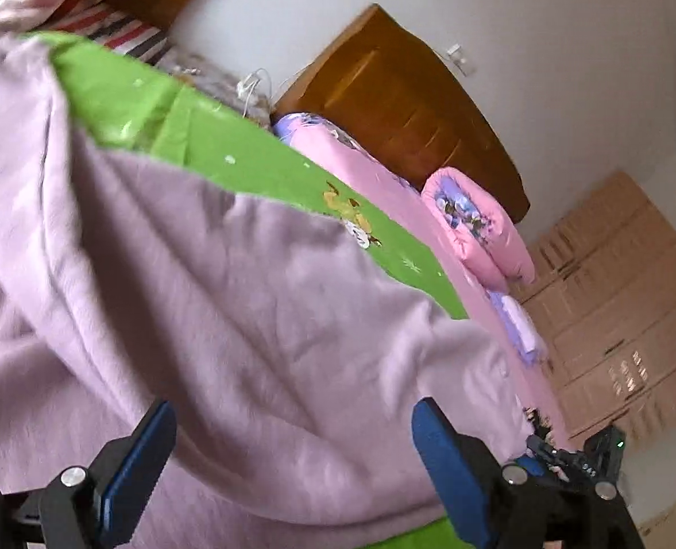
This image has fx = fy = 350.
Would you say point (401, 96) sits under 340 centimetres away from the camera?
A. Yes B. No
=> A
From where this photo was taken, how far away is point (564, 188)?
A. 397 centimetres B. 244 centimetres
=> B
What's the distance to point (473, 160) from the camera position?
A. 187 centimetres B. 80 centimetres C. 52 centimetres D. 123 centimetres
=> A
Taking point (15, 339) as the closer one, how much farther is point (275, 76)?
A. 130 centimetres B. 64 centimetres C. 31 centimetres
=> A
